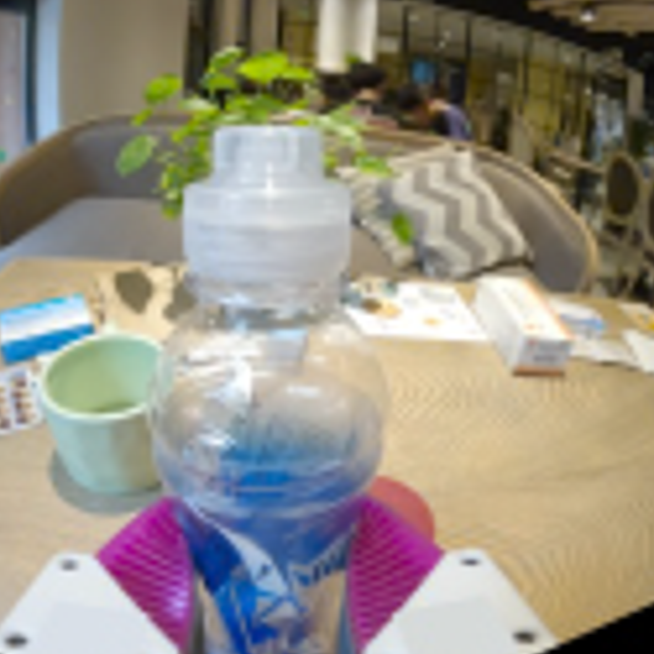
bottle position in the image: [274, 436]
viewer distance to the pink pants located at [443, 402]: No pink pants in view.
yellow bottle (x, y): Can't see any yellow bottle.
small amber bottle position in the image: No small amber bottle in this image.
